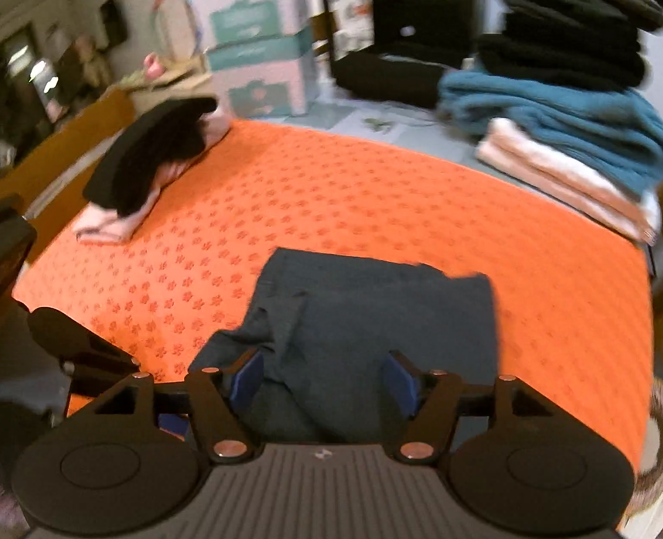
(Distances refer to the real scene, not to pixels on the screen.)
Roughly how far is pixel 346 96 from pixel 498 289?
0.47m

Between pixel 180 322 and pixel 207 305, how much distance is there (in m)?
0.03

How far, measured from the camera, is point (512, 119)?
320 mm

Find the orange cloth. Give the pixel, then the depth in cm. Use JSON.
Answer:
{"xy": [375, 195], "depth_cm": 35.5}

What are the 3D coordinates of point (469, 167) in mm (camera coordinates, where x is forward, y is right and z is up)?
(383, 185, 138)

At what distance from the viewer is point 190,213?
0.37 meters

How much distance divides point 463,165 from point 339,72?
11.70 inches

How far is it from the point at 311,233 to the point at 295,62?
31.1cm

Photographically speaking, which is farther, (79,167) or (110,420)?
(79,167)

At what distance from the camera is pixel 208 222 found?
0.35 meters

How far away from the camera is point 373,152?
41.3 cm

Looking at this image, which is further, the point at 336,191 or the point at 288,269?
the point at 336,191

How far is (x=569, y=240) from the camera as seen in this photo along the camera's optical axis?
0.969 feet

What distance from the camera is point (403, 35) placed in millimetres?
710

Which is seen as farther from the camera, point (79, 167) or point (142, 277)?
point (79, 167)

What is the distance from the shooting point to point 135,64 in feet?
8.46

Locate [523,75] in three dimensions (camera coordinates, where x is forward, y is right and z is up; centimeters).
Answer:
(29.8, 25.0, 25.5)

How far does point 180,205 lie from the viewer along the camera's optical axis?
0.38 metres
